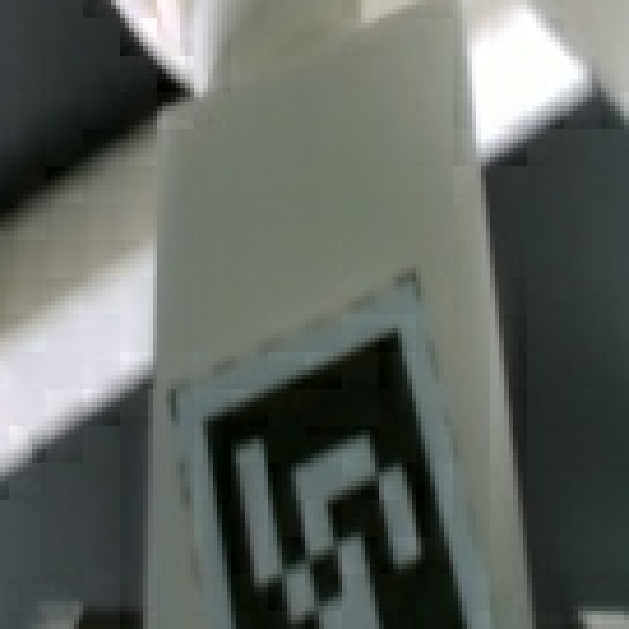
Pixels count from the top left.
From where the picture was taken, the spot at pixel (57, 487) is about 23.4 cm away.
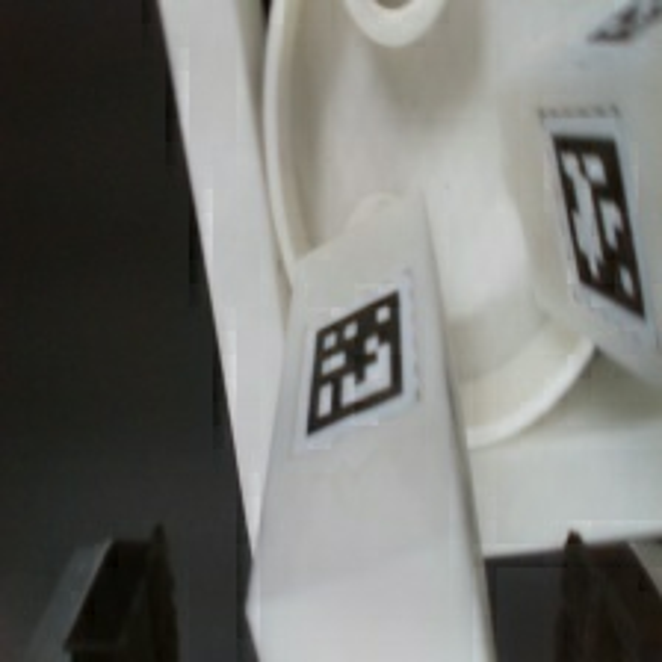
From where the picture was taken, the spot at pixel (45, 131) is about 16.7 cm away.
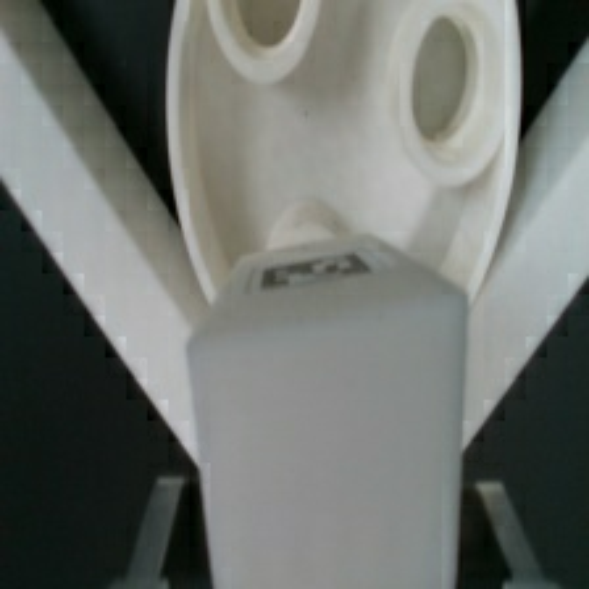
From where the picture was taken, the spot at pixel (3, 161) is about 12.5 cm away.
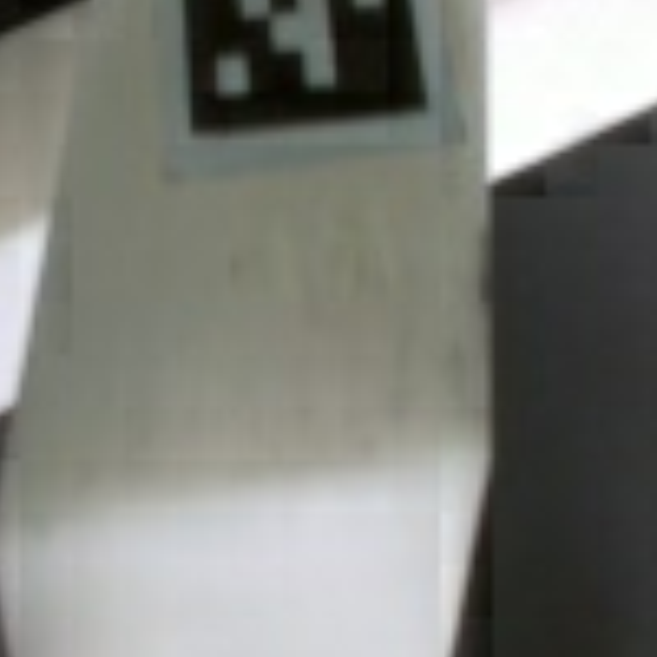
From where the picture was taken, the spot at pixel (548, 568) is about 27.6 cm away.
